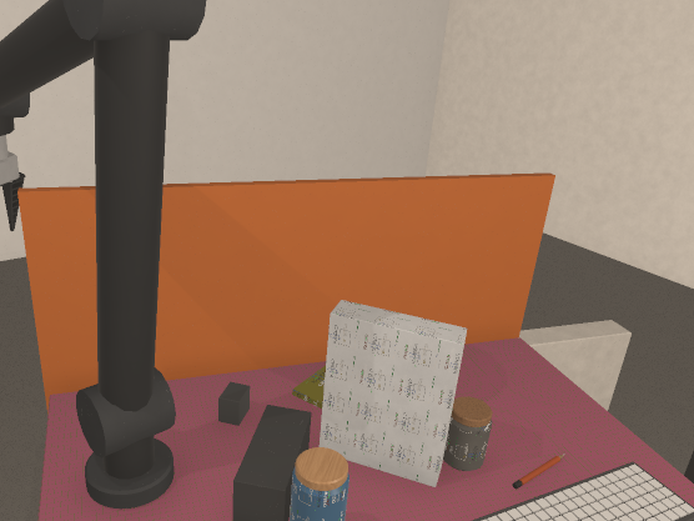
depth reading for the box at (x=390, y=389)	38.3 inches
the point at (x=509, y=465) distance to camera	42.6 inches
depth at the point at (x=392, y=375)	37.9 inches
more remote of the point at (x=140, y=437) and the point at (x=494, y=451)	The point at (x=494, y=451)
